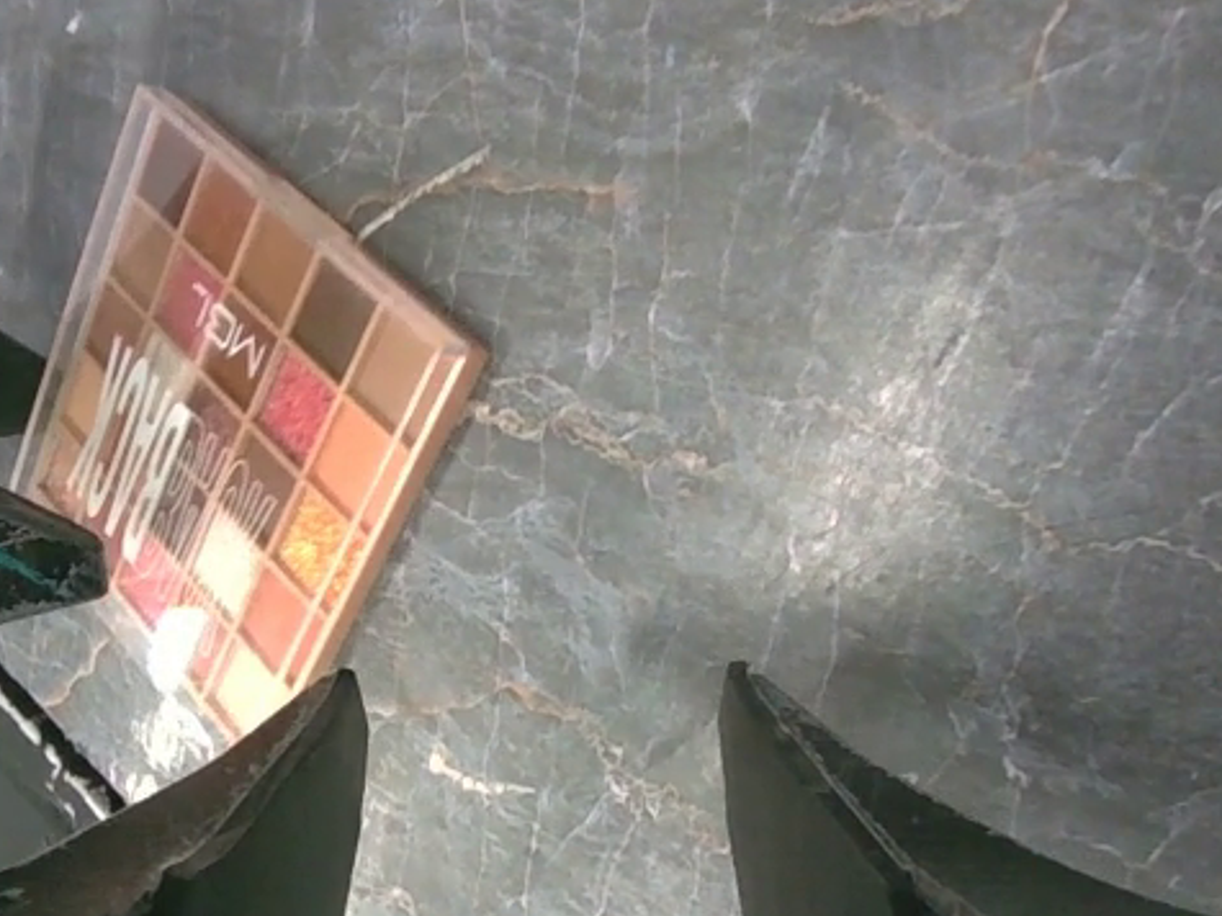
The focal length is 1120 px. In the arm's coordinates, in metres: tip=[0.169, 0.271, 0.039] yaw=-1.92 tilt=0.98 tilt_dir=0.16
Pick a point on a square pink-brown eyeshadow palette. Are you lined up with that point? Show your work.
Square pink-brown eyeshadow palette: at (258, 376)
Spot straight below the gripper: (663, 666)
Gap right in the picture ~ -0.090 m
Gap up in the picture ~ 0.050 m
Picture right, in the arm's axes = (cos(yaw), sin(yaw)) = (cos(-1.92), sin(-1.92)) = (-0.342, -0.940)
Picture up, in the arm's axes = (-sin(yaw), cos(yaw)) = (0.940, -0.342)
Move = gap right * picture right + gap up * picture up = -0.090 * (-0.342, -0.940) + 0.050 * (0.940, -0.342) = (0.078, 0.067) m
Target = tip + move = (0.169, 0.271) + (0.078, 0.067) = (0.247, 0.338) m
Length of the move = sqrt(0.078**2 + 0.067**2) = 0.103 m
Lined up (within 0.02 m)? 0.103 >= 0.02, so no
